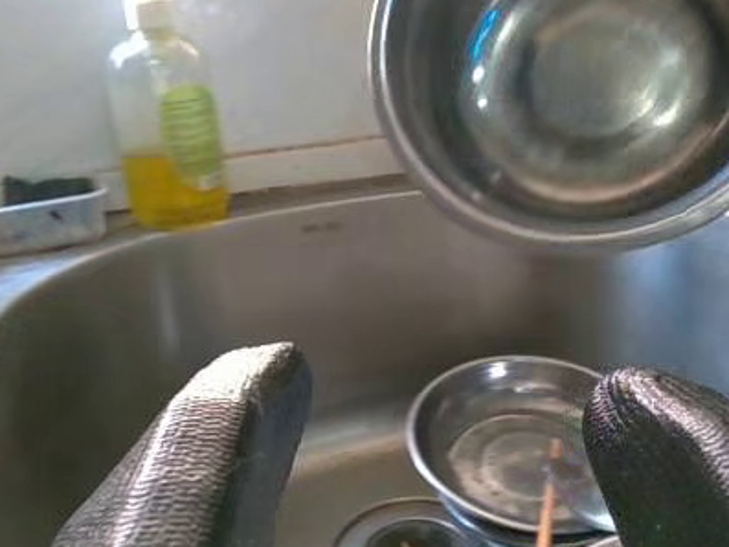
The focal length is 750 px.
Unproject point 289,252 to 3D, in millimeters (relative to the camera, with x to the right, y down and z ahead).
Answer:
(-57, -15, 570)

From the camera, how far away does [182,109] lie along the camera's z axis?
0.52 m

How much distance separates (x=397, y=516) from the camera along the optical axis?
53.5cm

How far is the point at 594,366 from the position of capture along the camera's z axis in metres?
0.58

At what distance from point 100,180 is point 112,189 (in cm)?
1.2

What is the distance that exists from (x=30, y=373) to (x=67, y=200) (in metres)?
0.14

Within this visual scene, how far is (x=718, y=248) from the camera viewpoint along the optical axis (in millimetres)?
478

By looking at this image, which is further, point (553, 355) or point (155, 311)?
point (553, 355)

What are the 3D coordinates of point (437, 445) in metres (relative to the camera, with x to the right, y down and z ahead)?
(0.051, 0.118, 0.505)

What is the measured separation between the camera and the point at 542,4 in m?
0.26

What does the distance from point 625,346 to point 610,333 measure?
1.5 cm

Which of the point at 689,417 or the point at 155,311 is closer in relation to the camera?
the point at 689,417

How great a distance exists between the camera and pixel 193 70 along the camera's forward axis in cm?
52.2

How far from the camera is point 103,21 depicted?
549 millimetres

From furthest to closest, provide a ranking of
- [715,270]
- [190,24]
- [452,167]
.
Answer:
1. [190,24]
2. [715,270]
3. [452,167]

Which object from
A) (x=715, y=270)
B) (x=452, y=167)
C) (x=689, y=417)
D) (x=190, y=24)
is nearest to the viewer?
(x=689, y=417)

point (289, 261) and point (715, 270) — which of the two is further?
point (289, 261)

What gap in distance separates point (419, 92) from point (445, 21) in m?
0.03

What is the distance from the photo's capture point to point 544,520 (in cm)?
41.6

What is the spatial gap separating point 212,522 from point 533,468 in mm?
455

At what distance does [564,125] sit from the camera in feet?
0.88

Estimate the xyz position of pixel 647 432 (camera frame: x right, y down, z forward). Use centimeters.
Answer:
(3.4, 1.9, 8.7)

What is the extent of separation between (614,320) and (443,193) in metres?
0.36
